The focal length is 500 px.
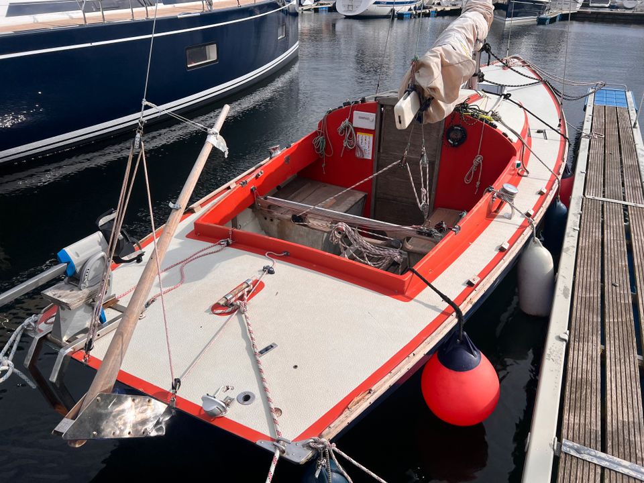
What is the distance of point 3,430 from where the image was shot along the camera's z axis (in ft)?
16.4

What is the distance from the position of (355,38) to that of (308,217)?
24379 mm

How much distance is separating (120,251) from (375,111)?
14.6ft

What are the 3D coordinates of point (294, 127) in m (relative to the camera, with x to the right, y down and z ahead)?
(-0.76, -3.18, 14.04)

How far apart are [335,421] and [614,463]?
2227 millimetres

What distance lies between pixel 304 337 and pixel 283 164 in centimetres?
348

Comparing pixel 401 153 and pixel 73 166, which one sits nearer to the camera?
pixel 401 153

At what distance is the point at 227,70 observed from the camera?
50.3ft

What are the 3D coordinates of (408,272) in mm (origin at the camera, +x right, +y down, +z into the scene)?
(797, 282, 4668)

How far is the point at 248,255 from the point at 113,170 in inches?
274

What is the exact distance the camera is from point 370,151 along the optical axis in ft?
24.5

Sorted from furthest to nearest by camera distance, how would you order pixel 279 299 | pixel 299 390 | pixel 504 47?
pixel 504 47, pixel 279 299, pixel 299 390

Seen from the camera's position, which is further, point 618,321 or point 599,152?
point 599,152

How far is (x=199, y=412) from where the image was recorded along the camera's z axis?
11.5ft

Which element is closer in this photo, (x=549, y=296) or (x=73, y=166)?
(x=549, y=296)

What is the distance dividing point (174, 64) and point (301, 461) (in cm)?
1221

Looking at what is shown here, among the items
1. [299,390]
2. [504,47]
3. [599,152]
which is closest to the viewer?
[299,390]

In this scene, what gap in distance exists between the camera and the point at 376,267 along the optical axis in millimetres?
5477

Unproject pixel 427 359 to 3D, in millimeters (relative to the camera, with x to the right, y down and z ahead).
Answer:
(935, 1042, 4469)

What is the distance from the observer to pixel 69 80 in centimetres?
1070

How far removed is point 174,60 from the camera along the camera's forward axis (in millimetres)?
13094

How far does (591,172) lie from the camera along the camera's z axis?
8797 millimetres

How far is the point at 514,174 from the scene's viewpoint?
22.1 ft
